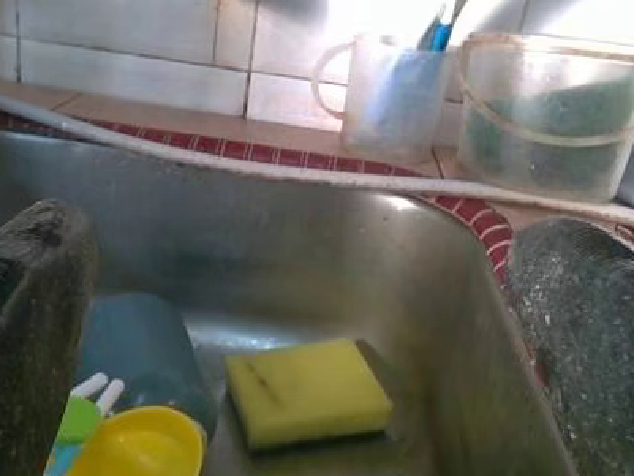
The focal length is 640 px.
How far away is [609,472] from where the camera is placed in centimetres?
8.1

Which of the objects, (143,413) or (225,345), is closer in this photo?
(143,413)

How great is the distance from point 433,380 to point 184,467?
0.16 m

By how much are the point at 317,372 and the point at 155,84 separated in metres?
0.25

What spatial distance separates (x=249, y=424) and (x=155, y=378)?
83 millimetres

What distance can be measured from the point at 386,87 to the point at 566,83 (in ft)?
0.36

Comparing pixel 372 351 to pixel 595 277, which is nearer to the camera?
pixel 595 277

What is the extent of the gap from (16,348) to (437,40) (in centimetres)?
37.9

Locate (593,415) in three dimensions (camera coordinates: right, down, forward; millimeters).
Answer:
(34, 22, 85)

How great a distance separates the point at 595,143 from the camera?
371 millimetres

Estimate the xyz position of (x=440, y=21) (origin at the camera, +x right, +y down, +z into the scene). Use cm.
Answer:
(7.6, -13.5, 39.8)

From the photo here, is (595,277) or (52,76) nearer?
(595,277)

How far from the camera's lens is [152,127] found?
44.3 centimetres

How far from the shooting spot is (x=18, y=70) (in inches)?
19.10

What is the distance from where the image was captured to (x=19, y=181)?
0.43 meters

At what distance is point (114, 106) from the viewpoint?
468mm

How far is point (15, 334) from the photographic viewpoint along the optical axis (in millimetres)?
66

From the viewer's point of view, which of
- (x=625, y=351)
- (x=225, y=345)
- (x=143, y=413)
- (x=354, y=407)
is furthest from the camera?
(x=225, y=345)

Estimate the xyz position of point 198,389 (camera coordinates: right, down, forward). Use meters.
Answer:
(-0.065, 0.082, 0.346)

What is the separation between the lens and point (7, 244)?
7.5 cm

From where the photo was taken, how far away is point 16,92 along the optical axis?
46.3 centimetres

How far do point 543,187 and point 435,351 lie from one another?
4.59 inches

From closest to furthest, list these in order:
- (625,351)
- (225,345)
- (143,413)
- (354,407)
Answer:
1. (625,351)
2. (143,413)
3. (354,407)
4. (225,345)
